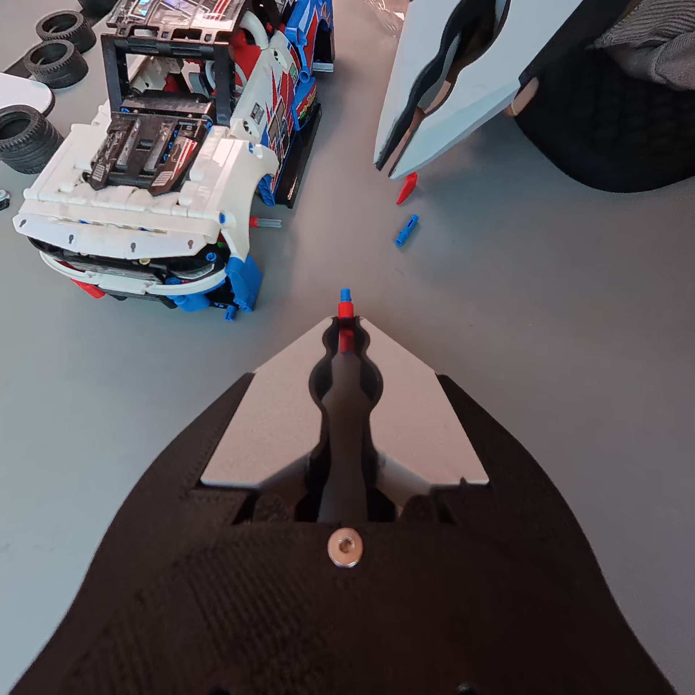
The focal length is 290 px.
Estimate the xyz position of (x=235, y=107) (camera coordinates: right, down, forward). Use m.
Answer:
(-0.063, -0.135, 0.164)

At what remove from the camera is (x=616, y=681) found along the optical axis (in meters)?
0.038

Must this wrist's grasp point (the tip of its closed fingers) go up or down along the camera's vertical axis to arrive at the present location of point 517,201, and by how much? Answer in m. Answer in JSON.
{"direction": "up", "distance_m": 0.082}

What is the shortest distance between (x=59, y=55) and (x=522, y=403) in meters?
0.459

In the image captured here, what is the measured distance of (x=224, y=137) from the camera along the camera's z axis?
0.514 ft

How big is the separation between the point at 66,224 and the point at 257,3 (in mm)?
171

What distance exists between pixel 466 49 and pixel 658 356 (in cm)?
19.7

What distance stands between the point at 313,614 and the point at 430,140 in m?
0.179

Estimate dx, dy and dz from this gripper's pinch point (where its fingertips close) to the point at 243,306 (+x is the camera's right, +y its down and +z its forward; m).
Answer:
(-0.059, -0.009, 0.013)

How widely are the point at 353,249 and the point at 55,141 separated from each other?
0.238m

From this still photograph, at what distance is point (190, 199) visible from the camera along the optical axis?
0.466ft

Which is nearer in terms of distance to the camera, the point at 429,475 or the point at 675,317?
the point at 429,475

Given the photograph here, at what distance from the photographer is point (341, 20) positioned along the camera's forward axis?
0.889ft

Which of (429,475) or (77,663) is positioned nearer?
(77,663)

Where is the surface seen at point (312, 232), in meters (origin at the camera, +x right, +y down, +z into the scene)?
(-0.023, -0.075, 0.191)

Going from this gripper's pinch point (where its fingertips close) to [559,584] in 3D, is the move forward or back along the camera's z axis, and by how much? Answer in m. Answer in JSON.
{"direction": "back", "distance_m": 0.103}

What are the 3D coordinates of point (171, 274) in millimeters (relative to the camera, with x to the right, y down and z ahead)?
(-89, -36, 146)

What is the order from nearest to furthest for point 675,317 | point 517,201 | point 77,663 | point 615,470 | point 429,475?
point 77,663
point 429,475
point 615,470
point 675,317
point 517,201

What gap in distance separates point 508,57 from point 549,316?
0.123 metres

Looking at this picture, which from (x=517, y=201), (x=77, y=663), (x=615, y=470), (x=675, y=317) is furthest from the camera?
(x=517, y=201)

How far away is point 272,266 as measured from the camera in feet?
0.600

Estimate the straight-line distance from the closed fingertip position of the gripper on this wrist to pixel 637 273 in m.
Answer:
0.173

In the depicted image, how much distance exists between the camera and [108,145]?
15.3 centimetres

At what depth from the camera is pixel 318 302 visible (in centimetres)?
17.3

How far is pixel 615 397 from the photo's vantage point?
0.484 feet

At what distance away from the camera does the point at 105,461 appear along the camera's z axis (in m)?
0.146

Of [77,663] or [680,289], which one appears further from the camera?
[680,289]
